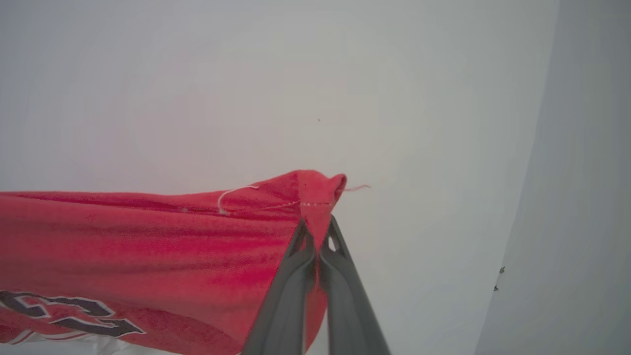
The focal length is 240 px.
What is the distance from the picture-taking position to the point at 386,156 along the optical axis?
0.405 meters

